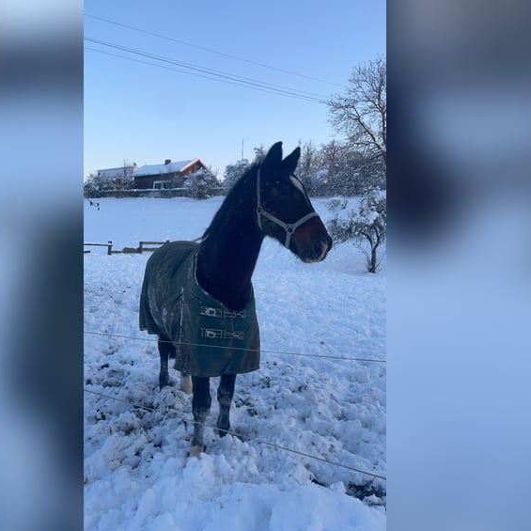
(1) Estimate the camera's range to the horse at <222, 283>. A rough figure will do.
Solution: 10 feet
(2) Estimate the camera's range to the green horse blanket. A rough figure will do.
Solution: 10 feet
(3) Compute the norm of the vector from the green horse blanket at <196, 317> to the horse at <222, 283>. A rough figure will do.
Solution: 1 foot
